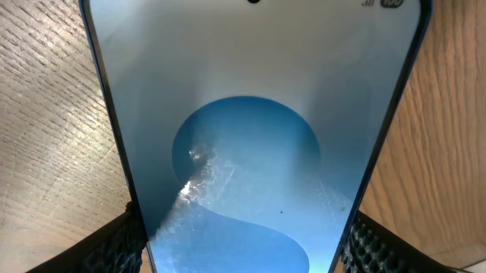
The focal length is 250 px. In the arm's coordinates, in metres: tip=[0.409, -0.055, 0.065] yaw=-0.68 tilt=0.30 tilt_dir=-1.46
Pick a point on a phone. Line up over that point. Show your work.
Phone: pixel (254, 84)
Going straight down, the gripper lands at: (242, 223)
Error right in the picture ≈ 0.003 m
Error up in the picture ≈ 0.057 m
Picture right, in the arm's axes = (cos(yaw), sin(yaw)) = (cos(-0.68), sin(-0.68)) = (0.778, -0.629)
Picture up, in the arm's axes = (-sin(yaw), cos(yaw)) = (0.629, 0.778)
Move = error right × picture right + error up × picture up = 0.003 × (0.778, -0.629) + 0.057 × (0.629, 0.778) = (0.038, 0.042) m
Target = tip + move = (0.409, -0.055) + (0.038, 0.042) = (0.447, -0.013) m
Distance to move = √(0.038² + 0.042²) = 0.057 m
Lined up to begin with (within 0.02 m)? 0.057 ≥ 0.02, so no
